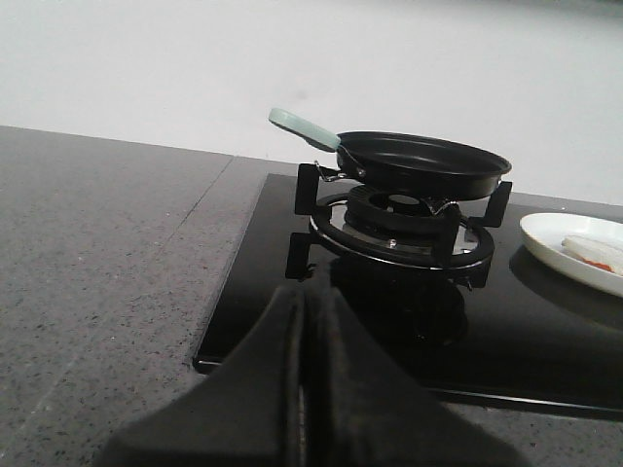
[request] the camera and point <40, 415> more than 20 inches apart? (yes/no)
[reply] No.
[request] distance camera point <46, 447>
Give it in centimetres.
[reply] Estimated at 19.4 centimetres.
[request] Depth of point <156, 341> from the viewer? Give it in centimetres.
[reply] 26.8 centimetres.
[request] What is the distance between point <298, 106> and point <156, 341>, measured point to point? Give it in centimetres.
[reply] My estimate is 50.0 centimetres.
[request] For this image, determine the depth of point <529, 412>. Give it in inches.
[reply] Maybe 10.0 inches.
